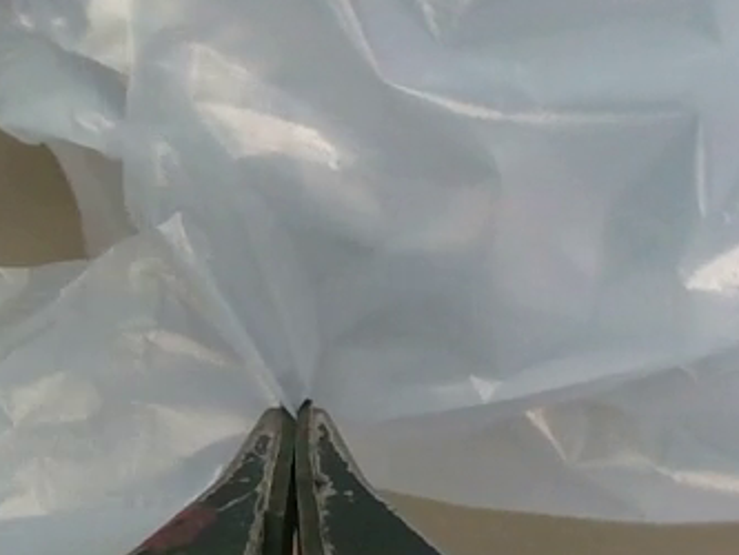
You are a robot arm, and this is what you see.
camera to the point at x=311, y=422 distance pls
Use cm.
Maybe 13.1 cm.
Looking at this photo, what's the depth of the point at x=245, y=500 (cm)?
I'd estimate 9.8 cm.
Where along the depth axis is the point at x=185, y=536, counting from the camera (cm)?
8.7 cm, roughly.
